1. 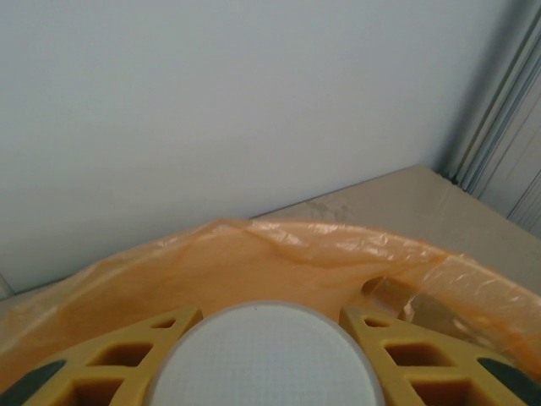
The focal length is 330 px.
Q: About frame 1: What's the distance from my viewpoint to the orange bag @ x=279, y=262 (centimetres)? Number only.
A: 17.6
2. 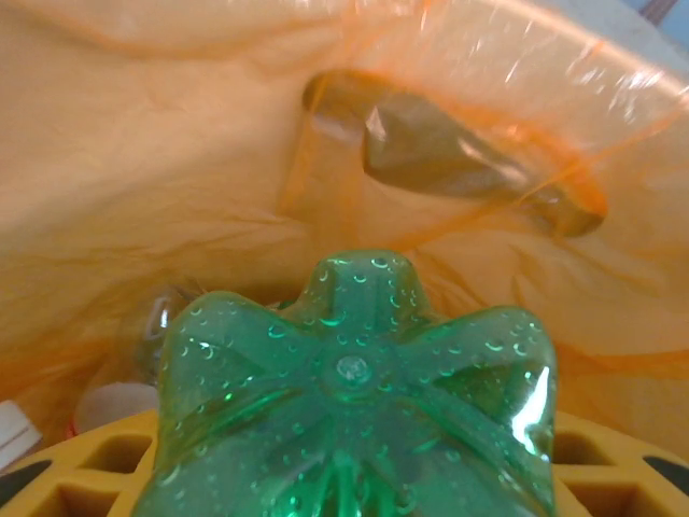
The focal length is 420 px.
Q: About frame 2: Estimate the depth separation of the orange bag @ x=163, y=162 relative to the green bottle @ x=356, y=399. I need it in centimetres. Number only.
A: 7.3
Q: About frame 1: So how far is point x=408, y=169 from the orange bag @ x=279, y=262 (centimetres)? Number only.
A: 69.4
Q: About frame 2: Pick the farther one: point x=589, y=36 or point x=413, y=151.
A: point x=413, y=151
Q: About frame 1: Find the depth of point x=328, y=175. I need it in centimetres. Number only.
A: 66.7
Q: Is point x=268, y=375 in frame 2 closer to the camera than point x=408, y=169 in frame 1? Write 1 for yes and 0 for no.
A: 1
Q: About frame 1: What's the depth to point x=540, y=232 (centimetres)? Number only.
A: 67.8
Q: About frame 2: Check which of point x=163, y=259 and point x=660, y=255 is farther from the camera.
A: point x=163, y=259
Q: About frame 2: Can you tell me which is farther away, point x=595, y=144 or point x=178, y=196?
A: point x=178, y=196
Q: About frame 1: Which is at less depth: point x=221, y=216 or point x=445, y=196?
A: point x=221, y=216
